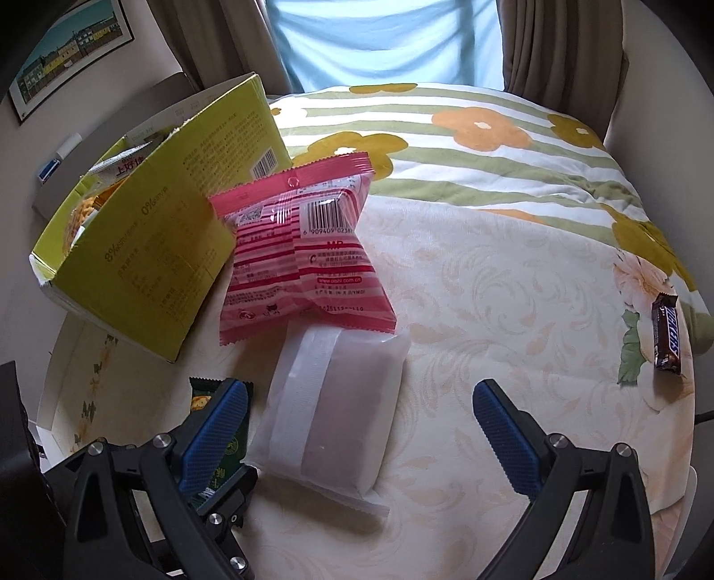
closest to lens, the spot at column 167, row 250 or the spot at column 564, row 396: The spot at column 564, row 396
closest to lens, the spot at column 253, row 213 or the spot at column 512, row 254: The spot at column 253, row 213
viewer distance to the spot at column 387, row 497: 11.8 centimeters
